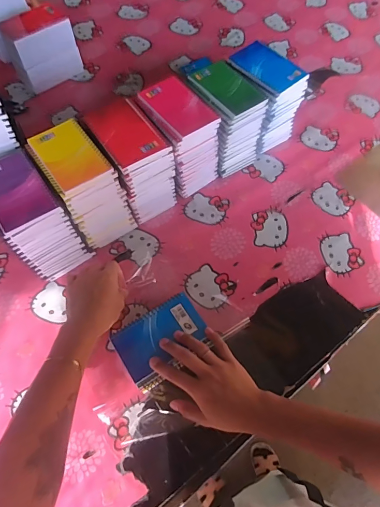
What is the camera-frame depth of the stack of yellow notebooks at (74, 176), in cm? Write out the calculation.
Edge pixels: (50, 128), (119, 238)
Real size across the view ~ 22.4 cm
Size in pixels = sqrt((119 - 50)**2 + (238 - 128)**2) = 130 px
Focal length ~ 350 px
Distance = focal length * real size / size in pixels = 350 * 22.4 / 130 = 60.3 cm
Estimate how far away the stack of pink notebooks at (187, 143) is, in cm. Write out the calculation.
Edge pixels: (162, 79), (211, 182)
Real size across the view ~ 21.2 cm
Size in pixels = sqrt((211 - 162)**2 + (182 - 79)**2) = 114 px
Distance = focal length * real size / size in pixels = 350 * 21.2 / 114 = 65.1 cm
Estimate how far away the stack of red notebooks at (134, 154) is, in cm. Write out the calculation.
Edge pixels: (110, 103), (168, 209)
Real size across the view ~ 21.7 cm
Size in pixels = sqrt((168 - 110)**2 + (209 - 103)**2) = 121 px
Distance = focal length * real size / size in pixels = 350 * 21.7 / 121 = 62.8 cm
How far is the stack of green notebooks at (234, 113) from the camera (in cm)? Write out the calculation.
Edge pixels: (216, 61), (250, 165)
Real size across the view ~ 21.2 cm
Size in pixels = sqrt((250 - 216)**2 + (165 - 61)**2) = 109 px
Distance = focal length * real size / size in pixels = 350 * 21.2 / 109 = 68.1 cm
